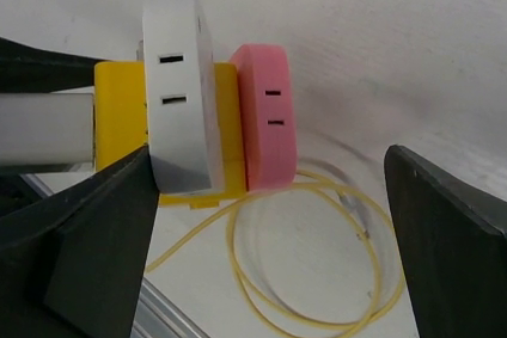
Input: Which way should the yellow socket block at pixel column 120, row 80 slide to reach the farther side edge of the photo, left or right?
Output: Right.
Input: Which way would a fan aimed from the pink plug at pixel column 261, row 63 at the yellow socket block at pixel column 120, row 80 push the air, right or left as seen by the camera?
Output: Left.
Input: Moving leftward in the image from the pink plug at pixel column 261, row 63, is the gripper heading away from or toward the white adapter at pixel column 184, row 129?
Output: Toward.
